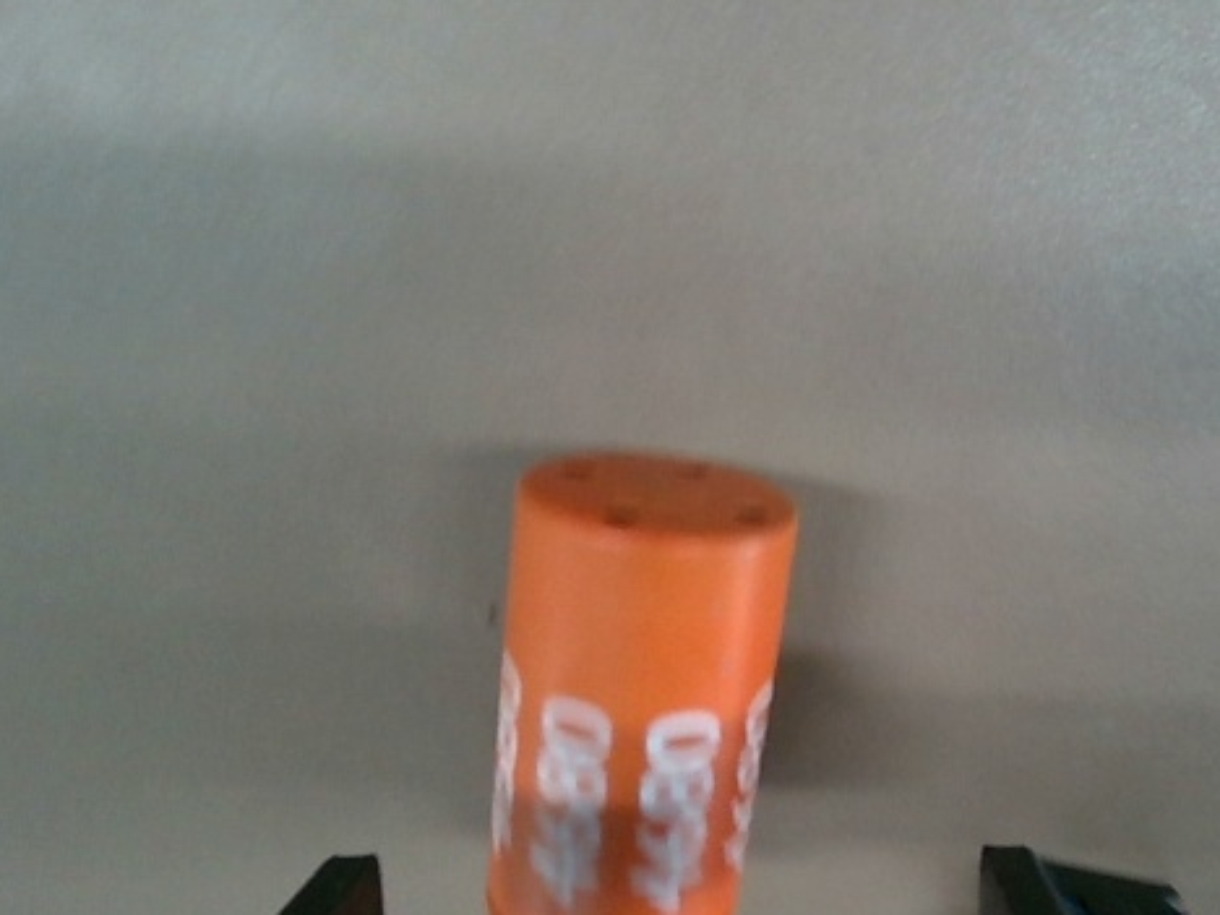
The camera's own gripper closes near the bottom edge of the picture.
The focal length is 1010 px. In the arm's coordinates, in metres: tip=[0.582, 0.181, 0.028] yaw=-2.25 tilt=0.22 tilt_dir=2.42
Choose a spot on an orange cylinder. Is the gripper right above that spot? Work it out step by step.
Orange cylinder: pixel (647, 595)
Going straight down, the gripper lands at: (687, 872)
Gap right in the picture ≈ -0.004 m
Gap up in the picture ≈ 0.049 m
Picture right, in the arm's axes = (cos(yaw), sin(yaw)) = (cos(-2.25), sin(-2.25)) = (-0.628, -0.778)
Picture up, in the arm's axes = (-sin(yaw), cos(yaw)) = (0.778, -0.628)
Move = gap right × picture right + gap up × picture up = -0.004 × (-0.628, -0.778) + 0.049 × (0.778, -0.628) = (0.041, -0.028) m
Target = tip + move = (0.582, 0.181) + (0.041, -0.028) = (0.623, 0.153) m
Distance to move = √(0.041² + (-0.028)²) = 0.050 m
Lined up (within 0.02 m)? 0.050 ≥ 0.02, so no
